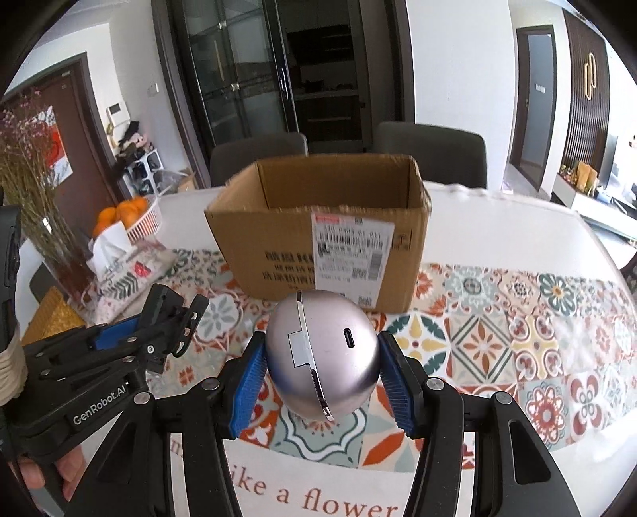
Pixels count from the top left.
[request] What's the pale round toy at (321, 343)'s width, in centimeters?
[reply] 4.7cm
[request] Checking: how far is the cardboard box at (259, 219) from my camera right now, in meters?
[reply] 0.232m
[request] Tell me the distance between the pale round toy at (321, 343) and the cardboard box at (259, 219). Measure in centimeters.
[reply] 17.1cm
